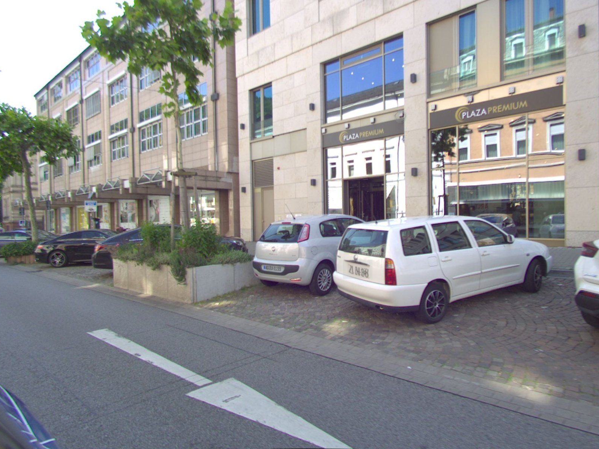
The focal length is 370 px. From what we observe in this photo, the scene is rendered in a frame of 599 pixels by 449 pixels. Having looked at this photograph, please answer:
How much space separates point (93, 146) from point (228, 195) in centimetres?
1910

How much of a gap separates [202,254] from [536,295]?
643 cm

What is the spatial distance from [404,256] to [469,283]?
125cm

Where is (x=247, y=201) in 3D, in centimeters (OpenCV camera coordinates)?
(-276, -117, 1997)

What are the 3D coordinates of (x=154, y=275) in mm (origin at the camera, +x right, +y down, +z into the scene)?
(-3144, 1074, 8238)

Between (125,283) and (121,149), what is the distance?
80.9ft

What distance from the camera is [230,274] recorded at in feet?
25.9

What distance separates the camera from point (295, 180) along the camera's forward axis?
1759 centimetres

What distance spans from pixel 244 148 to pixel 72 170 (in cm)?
2739

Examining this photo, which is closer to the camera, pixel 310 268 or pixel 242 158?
pixel 310 268

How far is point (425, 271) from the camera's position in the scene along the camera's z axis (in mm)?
5027

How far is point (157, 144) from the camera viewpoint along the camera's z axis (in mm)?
30875

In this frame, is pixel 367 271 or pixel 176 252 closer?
pixel 367 271

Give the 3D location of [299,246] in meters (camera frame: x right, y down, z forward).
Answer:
(0.00, 0.40, 6.95)

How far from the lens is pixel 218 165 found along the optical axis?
836 inches

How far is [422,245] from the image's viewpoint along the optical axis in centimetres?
543

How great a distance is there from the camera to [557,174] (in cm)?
3009

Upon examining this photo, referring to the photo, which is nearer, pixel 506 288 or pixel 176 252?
pixel 506 288

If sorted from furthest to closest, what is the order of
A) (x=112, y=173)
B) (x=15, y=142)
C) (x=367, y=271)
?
(x=112, y=173)
(x=15, y=142)
(x=367, y=271)

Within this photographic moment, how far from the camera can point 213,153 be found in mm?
21490

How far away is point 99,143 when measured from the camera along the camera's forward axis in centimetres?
3372

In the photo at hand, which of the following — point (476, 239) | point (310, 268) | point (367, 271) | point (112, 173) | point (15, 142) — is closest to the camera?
point (367, 271)

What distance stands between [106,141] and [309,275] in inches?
1227
